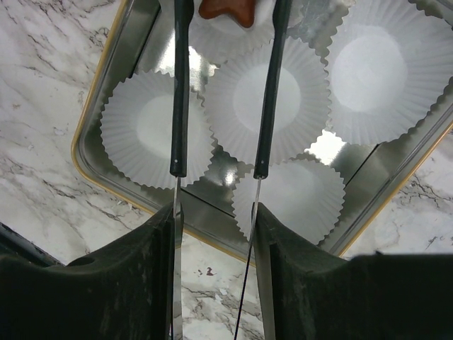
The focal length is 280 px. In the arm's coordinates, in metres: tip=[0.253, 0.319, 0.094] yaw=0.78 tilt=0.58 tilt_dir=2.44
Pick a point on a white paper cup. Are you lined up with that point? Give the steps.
White paper cup: at (246, 99)
Where the gripper would land: (227, 170)
Error right in the image ≈ 0.016 m
Error up in the image ≈ 0.053 m
Image right, in the arm's axes = (cos(yaw), sin(yaw)) = (cos(0.78), sin(0.78)) = (0.711, 0.703)
Image up, in the arm's axes = (-sin(yaw), cos(yaw)) = (-0.703, 0.711)
Move = error right × image right + error up × image up = 0.016 × (0.711, 0.703) + 0.053 × (-0.703, 0.711) = (-0.026, 0.049) m
Goal = tip + move = (0.253, 0.319) + (-0.026, 0.049) = (0.227, 0.368) m
Length of the move = √((-0.026)² + 0.049²) = 0.055 m
Lined up (within 0.02 m)? 0.055 ≥ 0.02, so no
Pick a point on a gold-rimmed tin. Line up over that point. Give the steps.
Gold-rimmed tin: at (93, 117)
Where the gripper would land: (227, 170)
Error right in the image ≈ -0.080 m
Error up in the image ≈ 0.046 m
Image right, in the arm's axes = (cos(yaw), sin(yaw)) = (cos(0.78), sin(0.78)) = (0.711, 0.703)
Image up, in the arm's axes = (-sin(yaw), cos(yaw)) = (-0.703, 0.711)
Move = error right × image right + error up × image up = -0.080 × (0.711, 0.703) + 0.046 × (-0.703, 0.711) = (-0.089, -0.024) m
Goal = tip + move = (0.253, 0.319) + (-0.089, -0.024) = (0.164, 0.295) m
Length of the move = √((-0.089)² + (-0.024)²) = 0.092 m
Lined up to begin with (within 0.02 m)? 0.092 ≥ 0.02, so no
